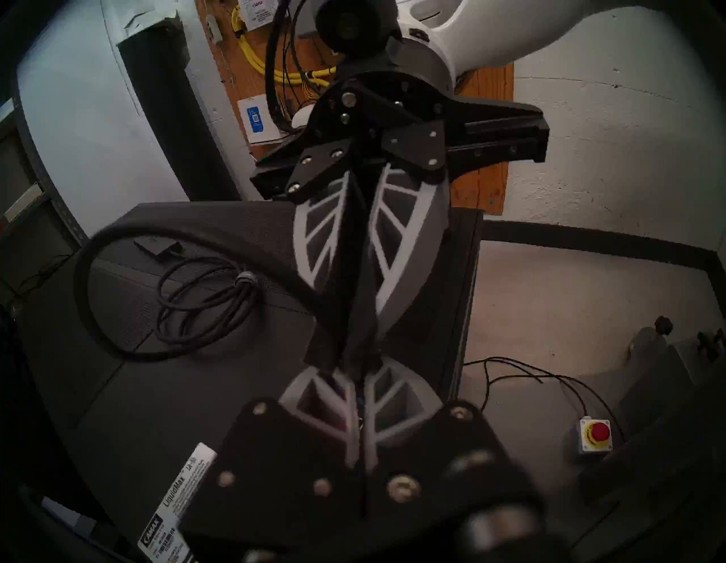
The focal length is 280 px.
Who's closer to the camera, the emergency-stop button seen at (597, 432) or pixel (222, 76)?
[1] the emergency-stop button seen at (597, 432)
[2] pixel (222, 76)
1
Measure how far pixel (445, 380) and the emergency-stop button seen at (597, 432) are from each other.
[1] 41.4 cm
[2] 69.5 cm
2
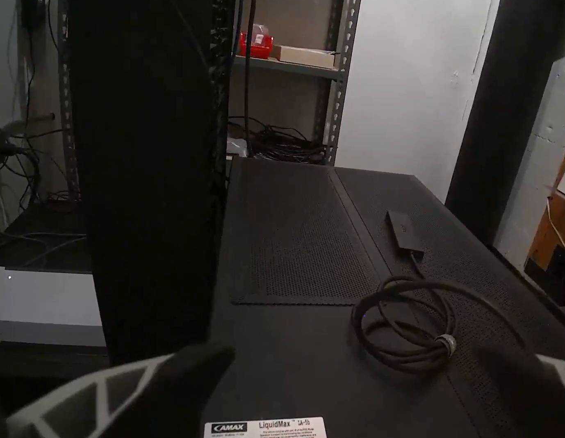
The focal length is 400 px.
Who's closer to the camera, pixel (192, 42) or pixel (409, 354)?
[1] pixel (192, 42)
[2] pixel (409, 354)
2
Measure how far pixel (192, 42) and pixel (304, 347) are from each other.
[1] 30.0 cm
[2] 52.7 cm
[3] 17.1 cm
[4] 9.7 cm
1
